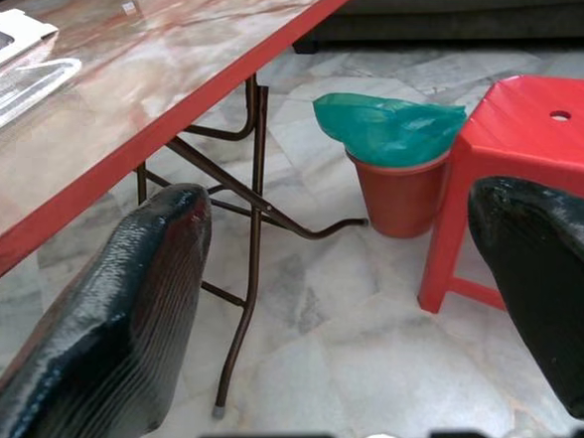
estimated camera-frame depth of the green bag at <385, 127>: 32.8 in
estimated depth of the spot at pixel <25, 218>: 8.3 in
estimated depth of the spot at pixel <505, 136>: 23.8 in
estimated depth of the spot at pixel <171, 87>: 11.4 in
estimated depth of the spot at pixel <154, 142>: 10.3 in
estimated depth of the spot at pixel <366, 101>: 34.0 in
